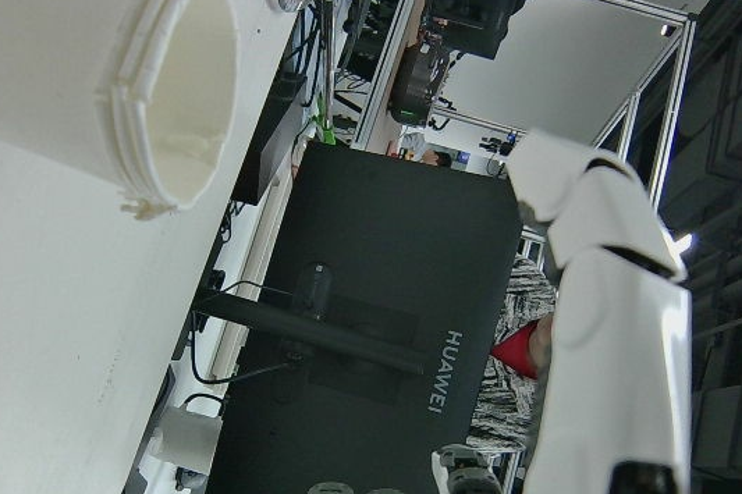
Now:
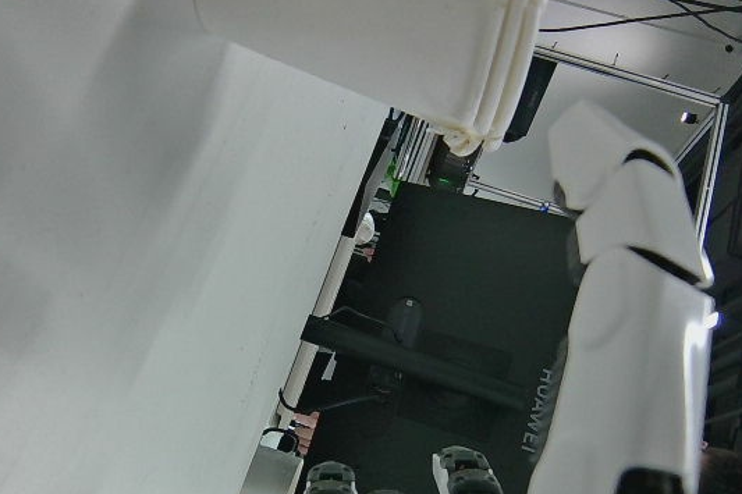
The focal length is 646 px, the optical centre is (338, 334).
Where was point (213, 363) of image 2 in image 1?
[33, 382]
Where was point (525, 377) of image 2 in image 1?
[431, 341]
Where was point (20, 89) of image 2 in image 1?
out of view
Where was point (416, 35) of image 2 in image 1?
[49, 115]
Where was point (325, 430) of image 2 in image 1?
[237, 399]
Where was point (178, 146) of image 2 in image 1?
out of view
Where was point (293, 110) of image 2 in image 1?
hidden
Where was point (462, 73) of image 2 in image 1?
[102, 152]
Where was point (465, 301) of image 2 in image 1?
[374, 264]
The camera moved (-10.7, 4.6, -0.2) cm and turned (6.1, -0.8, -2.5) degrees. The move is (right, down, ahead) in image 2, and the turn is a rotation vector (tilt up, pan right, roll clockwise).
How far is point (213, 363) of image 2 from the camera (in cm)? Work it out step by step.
Same point in image 1: (33, 382)
Lens distortion: small
Without the rotation = (33, 382) rotated by (-6.1, 0.8, 2.5) degrees = (37, 438)
Parallax in x = 37 - 213 = -176 px
Pixels from centre = 37 - 338 = -301 px
Depth = (focal length * move right - pixels from centre * move ahead) / parallax = (646 * (-10.7) - (-301) * (-0.2)) / (-176) = (-6912.2 - 60.2) / (-176) = -6972.4 / (-176) = 39.6 cm
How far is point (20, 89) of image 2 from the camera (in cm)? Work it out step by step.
Same point in image 1: out of view, so can't triangulate
Depth by eye: about 16.1 cm
